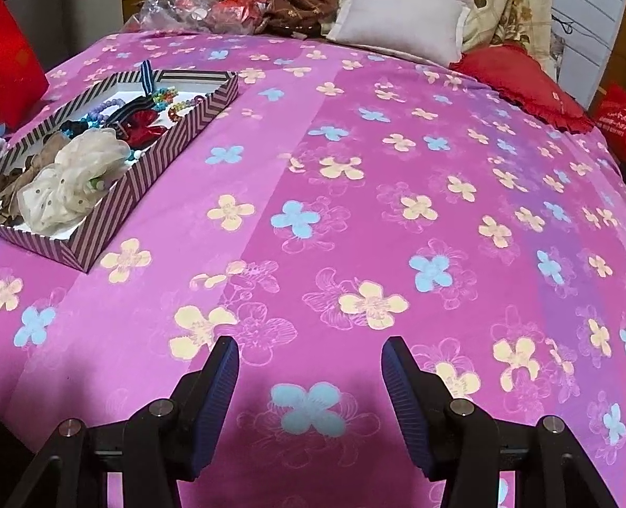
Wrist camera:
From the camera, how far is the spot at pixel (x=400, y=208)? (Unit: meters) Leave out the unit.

0.288

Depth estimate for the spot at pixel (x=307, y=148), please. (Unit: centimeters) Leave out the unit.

33.5

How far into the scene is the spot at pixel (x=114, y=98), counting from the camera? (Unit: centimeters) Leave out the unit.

40.5

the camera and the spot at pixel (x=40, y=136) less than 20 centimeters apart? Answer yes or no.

no

